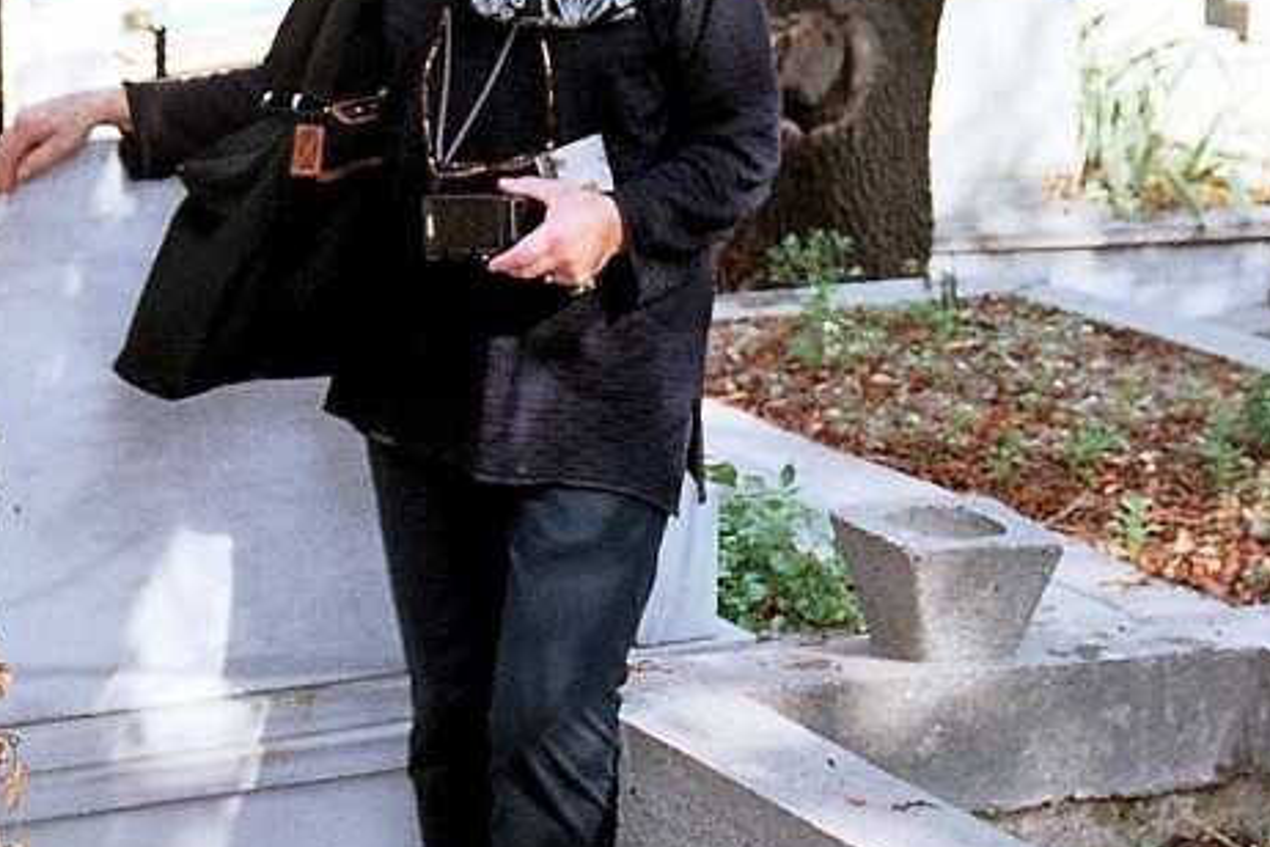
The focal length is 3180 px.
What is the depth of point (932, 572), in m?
4.203
